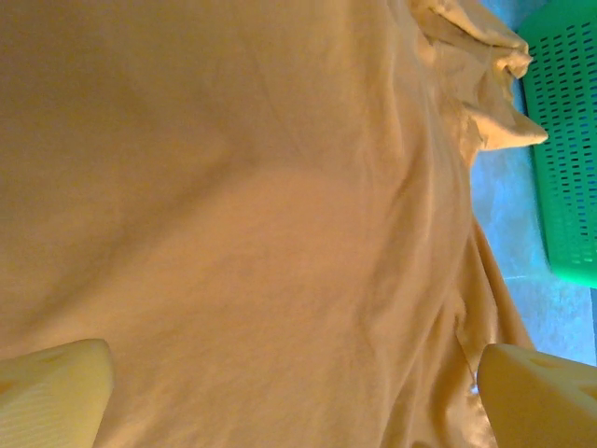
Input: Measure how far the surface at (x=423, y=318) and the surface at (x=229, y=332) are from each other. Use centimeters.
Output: 16 cm.
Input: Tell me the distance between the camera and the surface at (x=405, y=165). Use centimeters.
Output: 28 cm.
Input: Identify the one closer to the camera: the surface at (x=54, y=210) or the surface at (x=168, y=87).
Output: The surface at (x=54, y=210).
